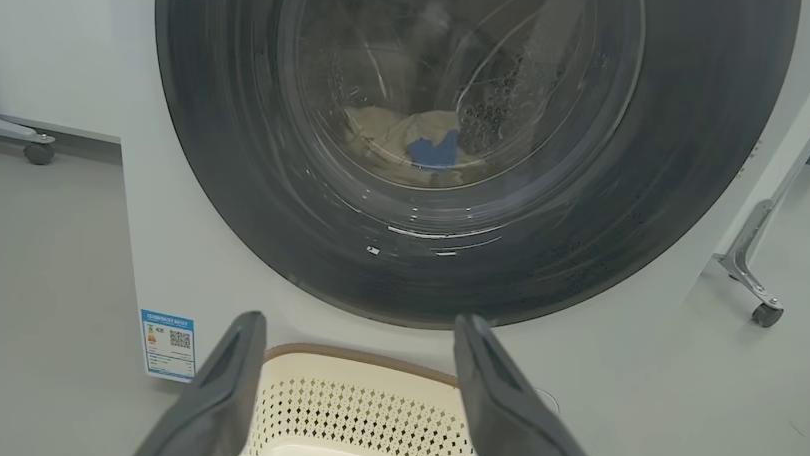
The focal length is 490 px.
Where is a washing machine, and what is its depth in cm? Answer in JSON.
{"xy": [330, 30], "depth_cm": 43.3}
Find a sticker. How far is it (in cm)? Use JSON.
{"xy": [170, 330], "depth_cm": 60.0}
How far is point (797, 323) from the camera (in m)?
1.103
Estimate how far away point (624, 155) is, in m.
0.413
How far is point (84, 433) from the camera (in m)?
0.592
